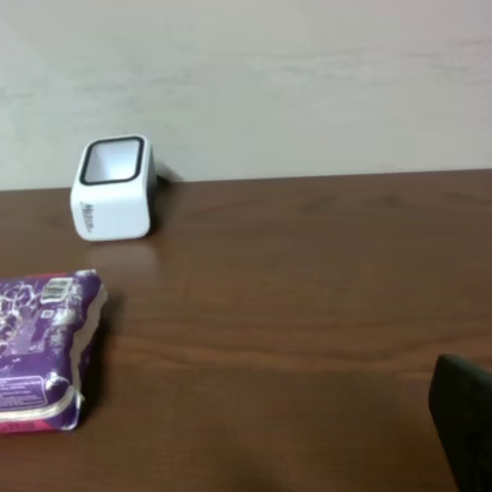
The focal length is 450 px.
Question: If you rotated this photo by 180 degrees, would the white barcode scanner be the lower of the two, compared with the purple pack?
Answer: yes

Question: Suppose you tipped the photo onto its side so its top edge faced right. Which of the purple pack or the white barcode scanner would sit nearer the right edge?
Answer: the white barcode scanner

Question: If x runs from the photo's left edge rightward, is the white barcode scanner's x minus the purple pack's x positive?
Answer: yes

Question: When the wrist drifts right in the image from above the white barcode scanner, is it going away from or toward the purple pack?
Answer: away from

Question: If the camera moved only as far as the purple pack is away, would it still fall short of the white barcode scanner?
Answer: yes

